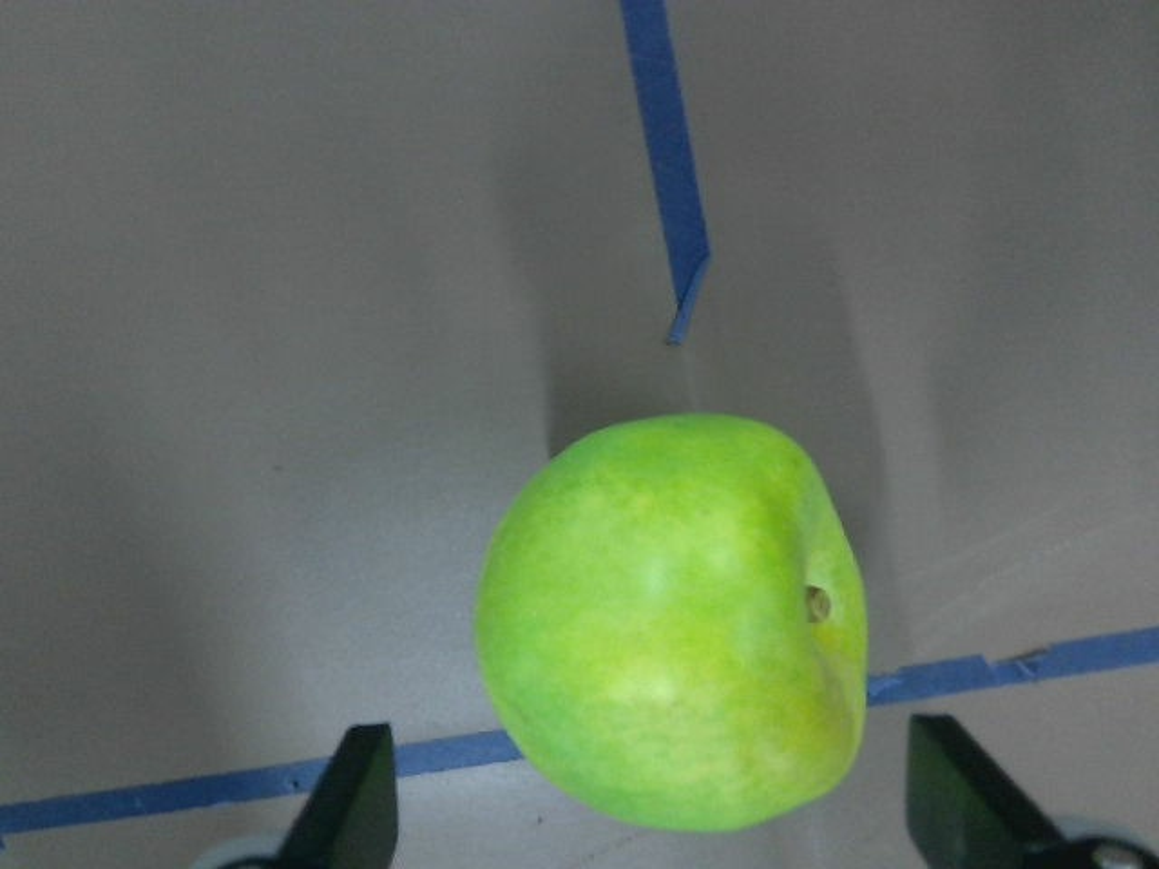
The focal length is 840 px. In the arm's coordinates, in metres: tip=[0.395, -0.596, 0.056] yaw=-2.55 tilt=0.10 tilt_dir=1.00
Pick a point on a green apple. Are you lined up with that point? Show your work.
Green apple: pixel (670, 616)
Going straight down, the gripper lands at: (645, 737)
Gap right in the picture ≈ 0.005 m
Gap up in the picture ≈ 0.028 m
Picture right, in the arm's axes = (cos(yaw), sin(yaw)) = (cos(-2.55), sin(-2.55)) = (-0.830, -0.558)
Picture up, in the arm's axes = (-sin(yaw), cos(yaw)) = (0.558, -0.830)
Move = gap right × picture right + gap up × picture up = 0.005 × (-0.830, -0.558) + 0.028 × (0.558, -0.830) = (0.011, -0.026) m
Goal = tip + move = (0.395, -0.596) + (0.011, -0.026) = (0.406, -0.622) m
Distance to move = √(0.011² + (-0.026)²) = 0.028 m
Lined up (within 0.02 m)? 0.028 ≥ 0.02, so no
